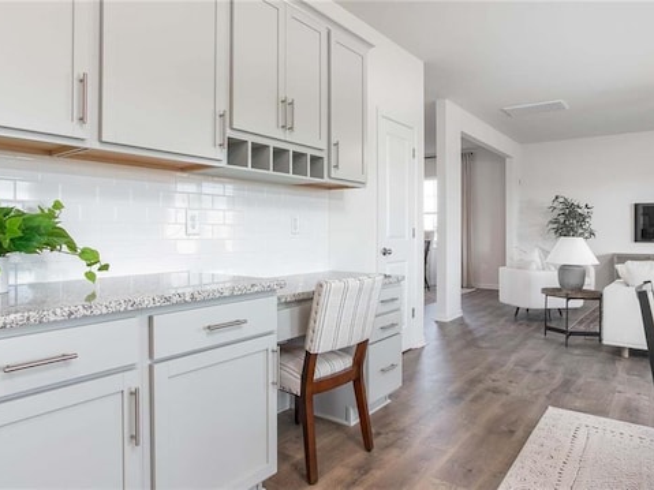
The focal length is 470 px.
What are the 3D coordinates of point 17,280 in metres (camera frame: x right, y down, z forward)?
(-1.17, 0.13, 1.71)

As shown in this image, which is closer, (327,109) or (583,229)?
(327,109)

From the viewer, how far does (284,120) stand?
2.43 meters

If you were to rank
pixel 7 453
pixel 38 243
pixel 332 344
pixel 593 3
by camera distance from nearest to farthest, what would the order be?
pixel 7 453, pixel 38 243, pixel 332 344, pixel 593 3

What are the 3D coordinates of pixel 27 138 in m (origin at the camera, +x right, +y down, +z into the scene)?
(-0.98, -0.35, 1.49)

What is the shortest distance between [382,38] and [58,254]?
3108 millimetres

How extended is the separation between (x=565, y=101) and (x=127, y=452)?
6121 millimetres

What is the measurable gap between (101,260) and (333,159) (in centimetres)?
142

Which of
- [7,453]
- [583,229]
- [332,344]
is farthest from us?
[583,229]

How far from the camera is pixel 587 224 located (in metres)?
8.09

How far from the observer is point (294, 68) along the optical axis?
2499mm

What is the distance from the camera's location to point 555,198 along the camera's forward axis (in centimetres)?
838

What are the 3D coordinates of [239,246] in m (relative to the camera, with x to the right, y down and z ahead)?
(-0.50, 0.01, 2.61)

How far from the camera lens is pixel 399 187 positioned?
4.08 metres

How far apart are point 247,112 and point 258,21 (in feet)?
1.53

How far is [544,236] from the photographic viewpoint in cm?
847

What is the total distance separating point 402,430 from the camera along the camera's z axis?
2566mm

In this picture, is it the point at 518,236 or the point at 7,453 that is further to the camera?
the point at 518,236

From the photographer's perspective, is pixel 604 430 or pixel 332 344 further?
pixel 604 430

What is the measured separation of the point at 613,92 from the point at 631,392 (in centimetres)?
374

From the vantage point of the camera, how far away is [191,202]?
2354 mm

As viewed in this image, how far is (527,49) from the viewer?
4144 millimetres

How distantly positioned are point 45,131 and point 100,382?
84 centimetres
